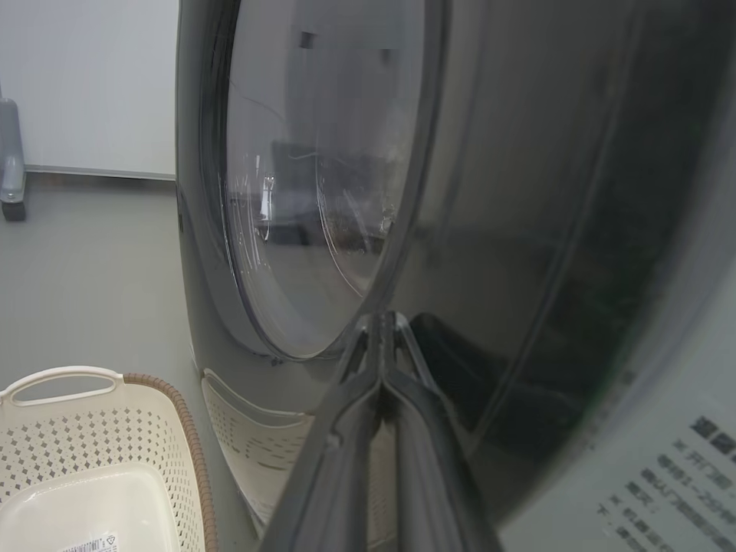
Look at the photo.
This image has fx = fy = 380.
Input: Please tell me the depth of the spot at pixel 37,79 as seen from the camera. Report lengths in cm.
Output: 86.0 centimeters.
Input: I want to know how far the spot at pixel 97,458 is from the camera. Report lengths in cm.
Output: 42.9 centimeters.
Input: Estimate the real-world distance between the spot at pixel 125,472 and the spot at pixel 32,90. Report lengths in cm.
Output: 92.2 centimeters.
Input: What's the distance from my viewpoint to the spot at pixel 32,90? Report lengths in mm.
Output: 868 millimeters.
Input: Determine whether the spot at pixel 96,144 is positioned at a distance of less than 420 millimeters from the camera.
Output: No.
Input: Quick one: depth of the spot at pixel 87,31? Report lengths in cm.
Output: 85.3 centimeters.
